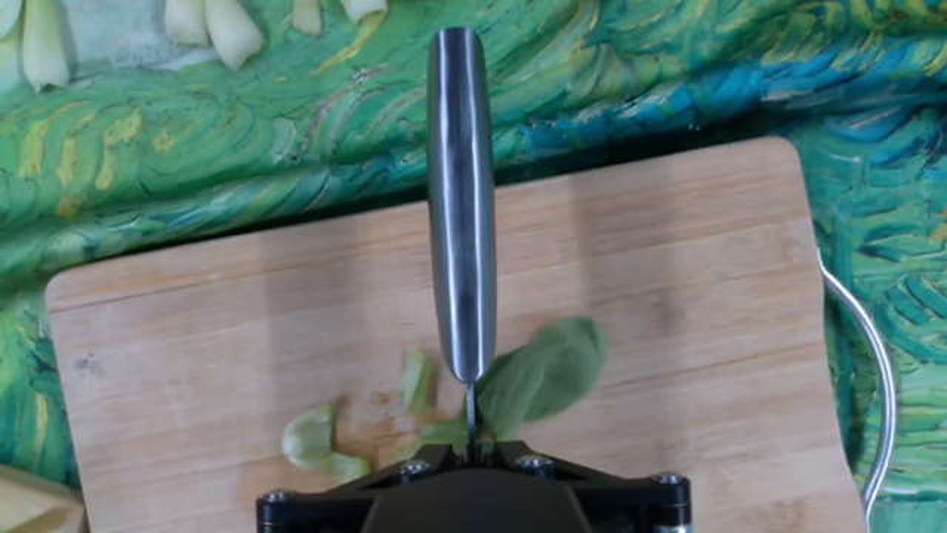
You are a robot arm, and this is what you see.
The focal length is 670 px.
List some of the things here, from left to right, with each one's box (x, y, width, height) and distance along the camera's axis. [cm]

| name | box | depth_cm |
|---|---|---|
| pale green vegetable stalk | [0, 24, 22, 68] | 30.7 |
| pale green vegetable stalk | [22, 0, 48, 92] | 30.7 |
| wooden cutting board | [47, 139, 817, 394] | 29.2 |
| green vegetable piece | [283, 406, 50, 66] | 28.9 |
| pale green vegetable stalk | [296, 452, 75, 31] | 28.8 |
| green vegetable piece | [331, 453, 40, 30] | 28.8 |
| green vegetable piece | [401, 351, 31, 64] | 29.2 |
| green vegetable piece | [419, 418, 49, 28] | 29.2 |
| green vegetable piece | [476, 317, 132, 124] | 29.0 |

